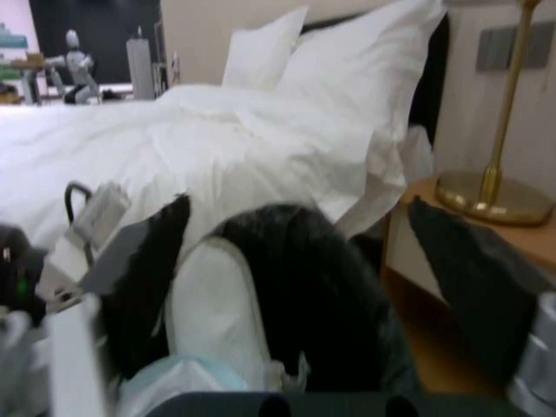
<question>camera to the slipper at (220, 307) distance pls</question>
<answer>Roughly 24.5 centimeters from the viewpoint.</answer>
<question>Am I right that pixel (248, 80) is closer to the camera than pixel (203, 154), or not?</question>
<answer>no</answer>
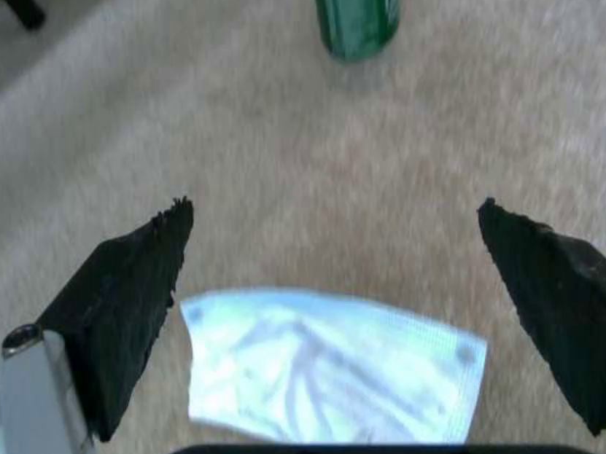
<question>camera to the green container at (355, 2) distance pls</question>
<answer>Roughly 23.0 centimeters from the viewpoint.</answer>
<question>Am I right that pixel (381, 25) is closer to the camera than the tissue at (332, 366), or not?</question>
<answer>no</answer>
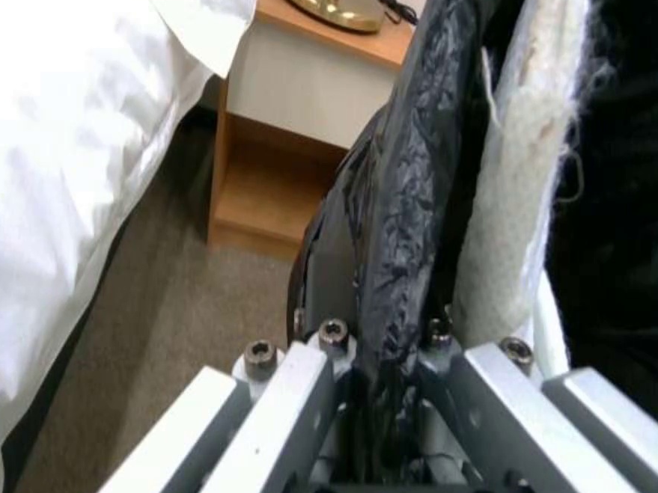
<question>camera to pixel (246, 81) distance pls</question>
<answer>Roughly 66.9 centimeters from the viewpoint.</answer>
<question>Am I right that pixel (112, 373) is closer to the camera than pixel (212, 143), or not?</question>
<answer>yes</answer>
